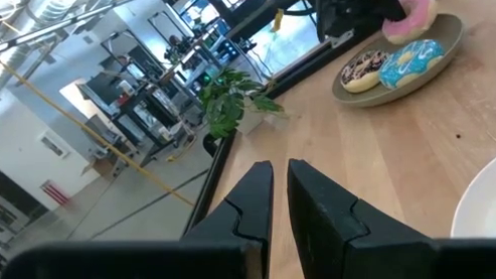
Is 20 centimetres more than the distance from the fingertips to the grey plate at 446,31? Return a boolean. false
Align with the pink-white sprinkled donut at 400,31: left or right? right
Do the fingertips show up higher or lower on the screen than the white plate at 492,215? higher
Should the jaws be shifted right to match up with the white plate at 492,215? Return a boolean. true
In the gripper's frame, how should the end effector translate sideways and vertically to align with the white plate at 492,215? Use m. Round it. right: 0.16 metres and down: 0.09 metres
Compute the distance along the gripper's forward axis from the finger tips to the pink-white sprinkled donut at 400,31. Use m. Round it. 0.37 metres
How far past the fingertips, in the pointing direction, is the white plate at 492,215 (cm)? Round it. 9 centimetres
